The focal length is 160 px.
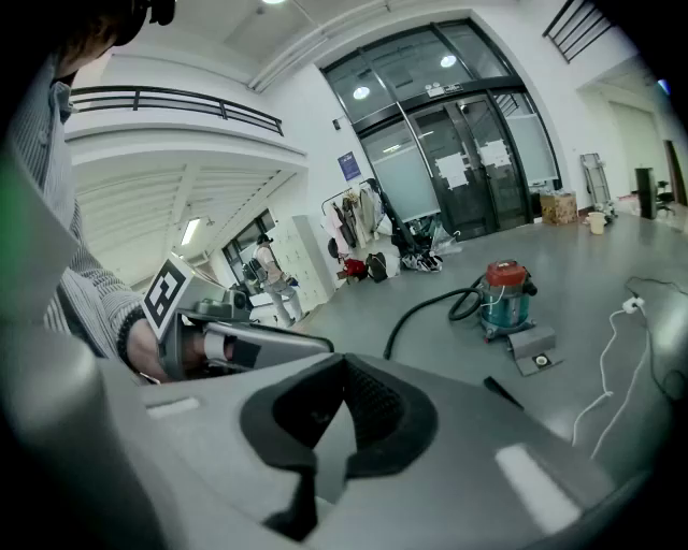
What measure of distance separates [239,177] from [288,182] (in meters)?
1.038

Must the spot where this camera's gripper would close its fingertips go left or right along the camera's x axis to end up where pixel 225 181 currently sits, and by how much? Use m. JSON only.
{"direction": "left", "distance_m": 2.156}

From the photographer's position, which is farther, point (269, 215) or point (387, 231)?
point (269, 215)

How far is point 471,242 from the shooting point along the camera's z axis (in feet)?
7.946

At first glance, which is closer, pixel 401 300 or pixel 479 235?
pixel 401 300

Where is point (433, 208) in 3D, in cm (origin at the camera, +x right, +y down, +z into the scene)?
(164.8, -123.6, 266.3)

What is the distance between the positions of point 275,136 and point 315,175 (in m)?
1.028

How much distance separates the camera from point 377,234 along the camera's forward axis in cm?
254.4

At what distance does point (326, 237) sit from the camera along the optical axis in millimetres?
3305

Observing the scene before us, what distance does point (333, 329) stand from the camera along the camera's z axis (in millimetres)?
1753

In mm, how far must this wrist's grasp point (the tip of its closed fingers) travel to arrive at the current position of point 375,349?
1259

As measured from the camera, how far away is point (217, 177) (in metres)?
2.099

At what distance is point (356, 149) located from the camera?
2.444m

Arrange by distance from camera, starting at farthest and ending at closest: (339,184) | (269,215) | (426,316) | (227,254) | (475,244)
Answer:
1. (227,254)
2. (269,215)
3. (339,184)
4. (475,244)
5. (426,316)

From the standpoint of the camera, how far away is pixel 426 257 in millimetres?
2136

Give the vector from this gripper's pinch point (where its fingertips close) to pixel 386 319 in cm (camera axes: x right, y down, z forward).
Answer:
(41.7, 37.8, 142.9)

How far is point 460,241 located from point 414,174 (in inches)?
59.17

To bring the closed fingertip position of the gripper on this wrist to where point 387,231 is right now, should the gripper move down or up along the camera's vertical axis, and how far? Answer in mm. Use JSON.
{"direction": "up", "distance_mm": 754}

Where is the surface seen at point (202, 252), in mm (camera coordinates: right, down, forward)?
(-6101, -977, 5648)

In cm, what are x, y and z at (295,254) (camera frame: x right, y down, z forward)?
(-100.1, -43.7, 319.0)

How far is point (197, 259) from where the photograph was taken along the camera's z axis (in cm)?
547.8

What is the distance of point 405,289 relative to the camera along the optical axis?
194.9cm

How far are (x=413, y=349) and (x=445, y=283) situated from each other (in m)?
1.006

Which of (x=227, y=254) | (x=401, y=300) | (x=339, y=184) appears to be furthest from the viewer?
(x=227, y=254)

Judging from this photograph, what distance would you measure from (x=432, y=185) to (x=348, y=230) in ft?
5.652

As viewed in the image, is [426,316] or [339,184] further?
[339,184]

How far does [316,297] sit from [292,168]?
262.8 cm
